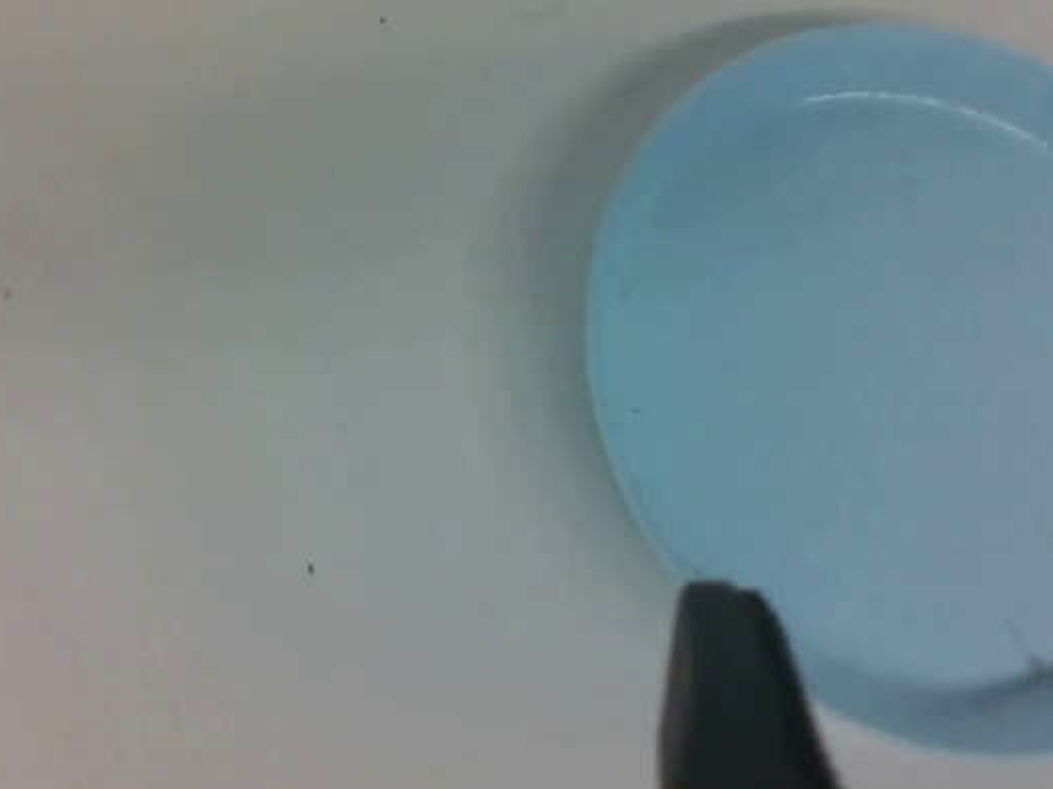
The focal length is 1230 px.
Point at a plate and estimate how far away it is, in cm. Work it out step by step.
Location: (883, 340)
Edge pixels: (864, 25), (864, 720)
Apparent size = 720 − 25 = 695 px
Actual size ≈ 18.2 cm
Depth = focal length × actual size / apparent size = 1230 × 18.2 / 695 = 32.2 cm
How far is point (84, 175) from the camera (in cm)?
30.0
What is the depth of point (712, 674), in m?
0.094
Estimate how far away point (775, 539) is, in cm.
29.3
